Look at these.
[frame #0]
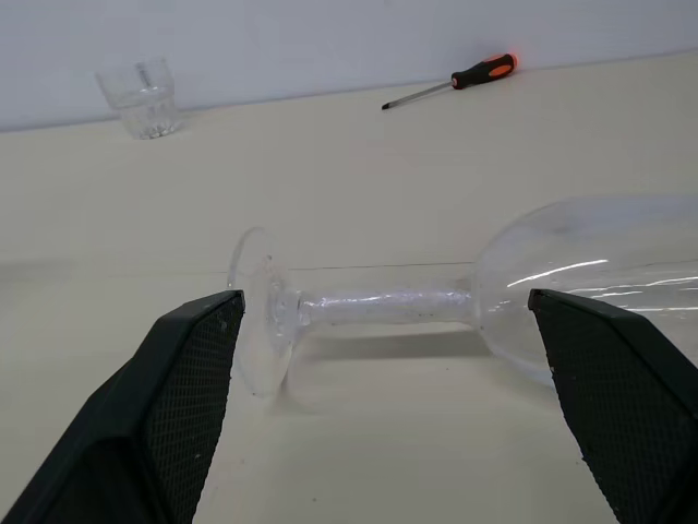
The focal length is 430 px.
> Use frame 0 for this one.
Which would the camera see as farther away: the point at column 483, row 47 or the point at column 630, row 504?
The point at column 483, row 47
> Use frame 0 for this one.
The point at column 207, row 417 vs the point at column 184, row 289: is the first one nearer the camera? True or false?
True
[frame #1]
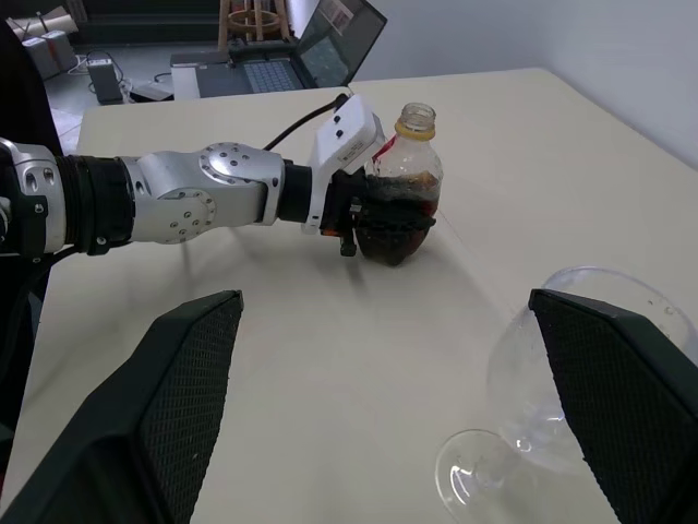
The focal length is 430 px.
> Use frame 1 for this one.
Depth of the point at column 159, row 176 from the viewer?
11.9 inches
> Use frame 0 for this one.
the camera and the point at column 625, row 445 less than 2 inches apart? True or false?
False
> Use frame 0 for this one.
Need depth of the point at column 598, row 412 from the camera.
3.0 inches
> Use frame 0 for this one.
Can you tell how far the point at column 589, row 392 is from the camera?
3.1 inches
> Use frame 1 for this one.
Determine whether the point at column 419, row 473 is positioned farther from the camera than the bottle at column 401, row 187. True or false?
False
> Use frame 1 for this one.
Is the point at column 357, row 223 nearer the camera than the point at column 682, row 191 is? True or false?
True
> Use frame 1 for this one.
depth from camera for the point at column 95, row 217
11.4 inches
